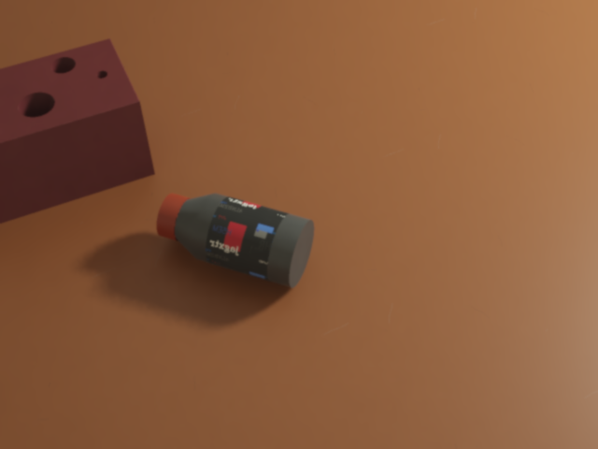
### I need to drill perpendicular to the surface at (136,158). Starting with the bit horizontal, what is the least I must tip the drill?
0 deg

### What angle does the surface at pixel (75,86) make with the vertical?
90 deg

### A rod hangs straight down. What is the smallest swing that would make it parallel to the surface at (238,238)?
50 deg

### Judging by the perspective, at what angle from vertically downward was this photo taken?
40 deg

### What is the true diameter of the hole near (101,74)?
0.3 in

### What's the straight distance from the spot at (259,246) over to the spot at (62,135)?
6.1 in

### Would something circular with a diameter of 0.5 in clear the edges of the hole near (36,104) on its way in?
yes

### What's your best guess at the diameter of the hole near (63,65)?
0.7 in

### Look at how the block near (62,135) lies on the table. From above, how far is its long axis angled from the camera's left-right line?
24 deg

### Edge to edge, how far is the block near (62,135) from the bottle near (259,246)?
2.0 in

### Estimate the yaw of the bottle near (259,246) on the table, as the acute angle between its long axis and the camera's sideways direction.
21 deg

